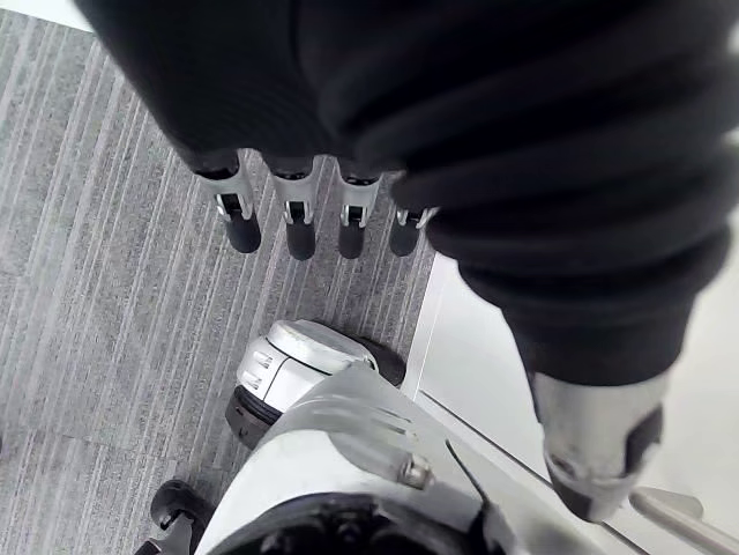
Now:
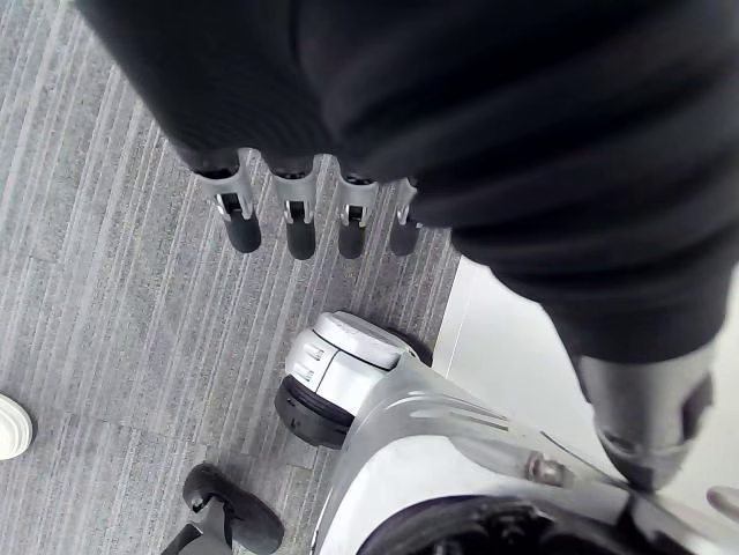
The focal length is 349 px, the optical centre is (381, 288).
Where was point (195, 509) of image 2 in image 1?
[163, 526]
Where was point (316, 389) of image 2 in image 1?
[264, 397]
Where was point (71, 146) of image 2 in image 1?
[38, 159]
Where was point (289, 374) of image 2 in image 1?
[239, 382]
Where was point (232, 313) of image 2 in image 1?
[203, 325]
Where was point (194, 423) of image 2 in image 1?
[163, 438]
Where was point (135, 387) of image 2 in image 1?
[102, 402]
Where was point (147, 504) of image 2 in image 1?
[115, 522]
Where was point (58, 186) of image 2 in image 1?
[25, 199]
